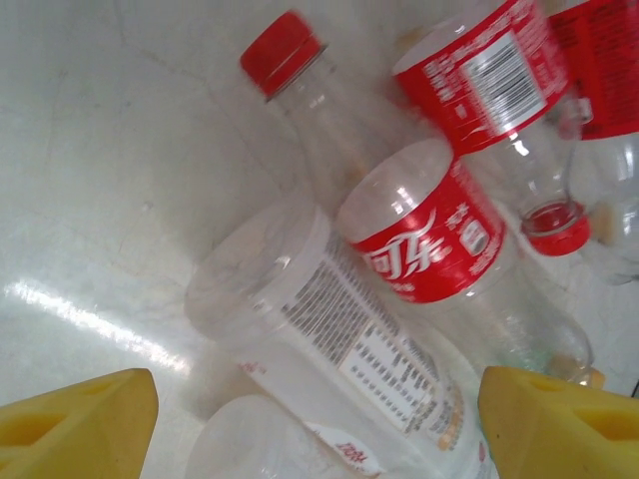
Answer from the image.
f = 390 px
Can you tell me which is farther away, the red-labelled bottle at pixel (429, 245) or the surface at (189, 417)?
It's the surface at (189, 417).
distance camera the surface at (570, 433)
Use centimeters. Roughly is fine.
Maybe 6 cm.
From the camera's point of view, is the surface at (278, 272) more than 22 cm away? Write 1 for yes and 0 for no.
0
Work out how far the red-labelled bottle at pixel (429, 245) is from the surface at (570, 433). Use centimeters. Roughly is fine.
I'd say 10 cm.
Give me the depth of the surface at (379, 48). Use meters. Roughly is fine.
Estimated at 0.19 m.
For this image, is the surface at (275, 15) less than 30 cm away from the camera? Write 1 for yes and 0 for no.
1
